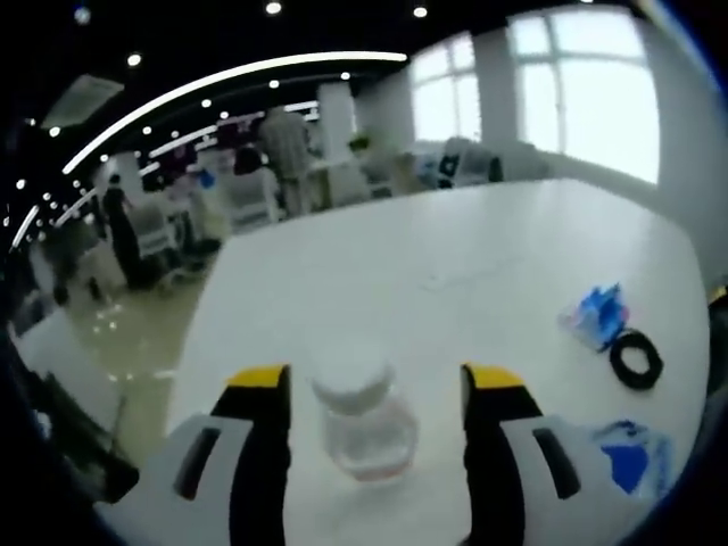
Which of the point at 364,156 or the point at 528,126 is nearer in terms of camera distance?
the point at 528,126

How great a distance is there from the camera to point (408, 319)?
34.0cm

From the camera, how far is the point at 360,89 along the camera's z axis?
193.40 inches

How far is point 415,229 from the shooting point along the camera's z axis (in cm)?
63.6

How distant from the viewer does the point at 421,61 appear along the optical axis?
9.914 ft

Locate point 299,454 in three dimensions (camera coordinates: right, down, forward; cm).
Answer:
(-7.2, 18.2, 17.6)

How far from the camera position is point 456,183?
207.2cm

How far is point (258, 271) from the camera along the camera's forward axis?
0.514 metres

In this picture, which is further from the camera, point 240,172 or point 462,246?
point 240,172

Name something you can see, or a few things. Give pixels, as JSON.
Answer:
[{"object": "clear jar", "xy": [363, 423]}]

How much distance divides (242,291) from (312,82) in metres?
5.923

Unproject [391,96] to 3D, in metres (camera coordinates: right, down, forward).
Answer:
(0.389, -3.607, 4.155)

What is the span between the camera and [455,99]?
9.161ft

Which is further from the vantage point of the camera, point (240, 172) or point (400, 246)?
point (240, 172)

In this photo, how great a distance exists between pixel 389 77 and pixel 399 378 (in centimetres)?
560.3

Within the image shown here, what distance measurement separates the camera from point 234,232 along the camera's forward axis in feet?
6.597

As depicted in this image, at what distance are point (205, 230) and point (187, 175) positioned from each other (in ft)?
2.891

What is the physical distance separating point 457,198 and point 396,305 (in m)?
0.678
